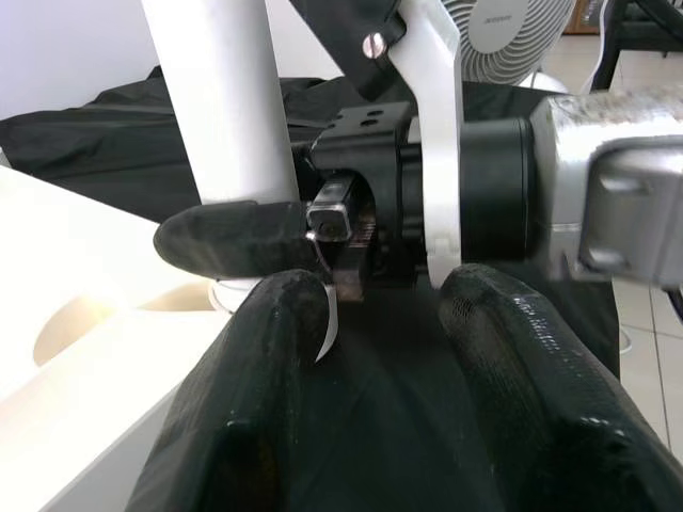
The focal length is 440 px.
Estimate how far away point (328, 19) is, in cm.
10.6
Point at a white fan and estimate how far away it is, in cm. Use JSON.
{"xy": [508, 34], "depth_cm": 47.6}
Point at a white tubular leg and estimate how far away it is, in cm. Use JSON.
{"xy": [215, 45], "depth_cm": 12.7}
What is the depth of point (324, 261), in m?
0.128
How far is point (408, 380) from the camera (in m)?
0.177
